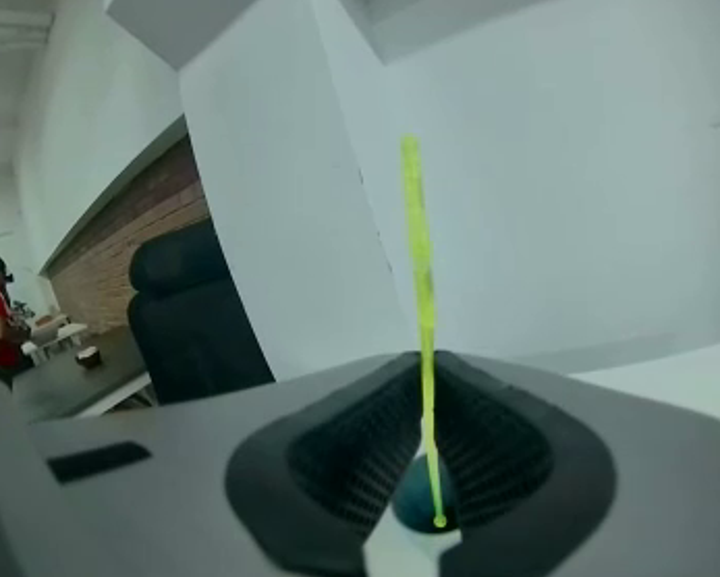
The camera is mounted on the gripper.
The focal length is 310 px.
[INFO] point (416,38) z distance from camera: 45.5 centimetres
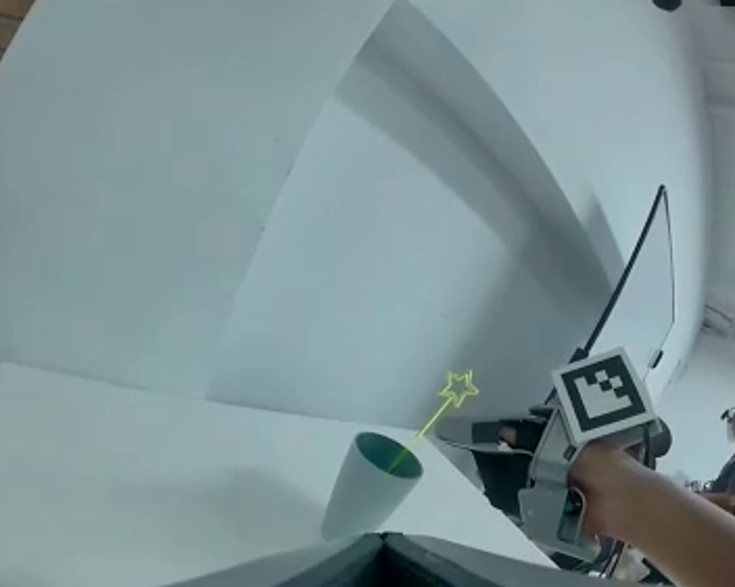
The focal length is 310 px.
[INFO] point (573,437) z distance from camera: 18.4 centimetres
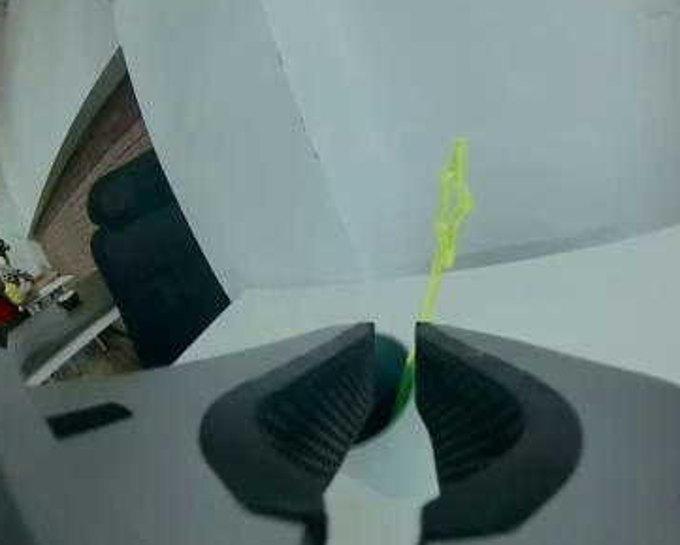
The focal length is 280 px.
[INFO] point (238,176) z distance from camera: 47.0 centimetres
